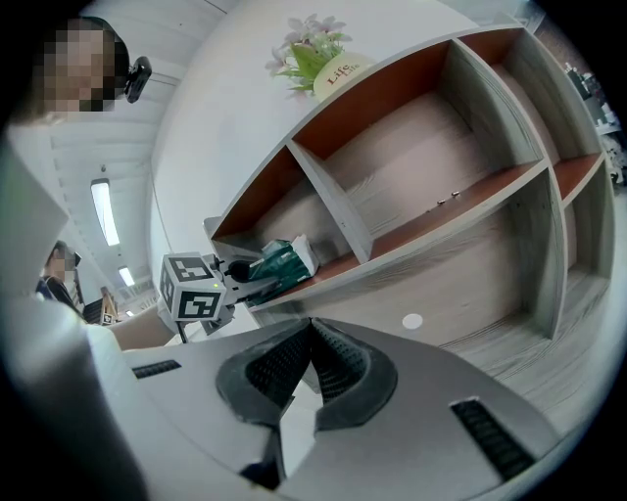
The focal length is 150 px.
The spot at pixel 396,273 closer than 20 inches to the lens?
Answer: Yes
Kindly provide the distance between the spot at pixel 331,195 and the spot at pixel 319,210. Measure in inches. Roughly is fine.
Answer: 6
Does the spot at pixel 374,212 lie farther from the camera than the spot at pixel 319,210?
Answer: No
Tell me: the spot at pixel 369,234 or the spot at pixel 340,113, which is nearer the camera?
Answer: spot at pixel 340,113
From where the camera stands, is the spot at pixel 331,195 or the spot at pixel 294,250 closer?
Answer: spot at pixel 331,195
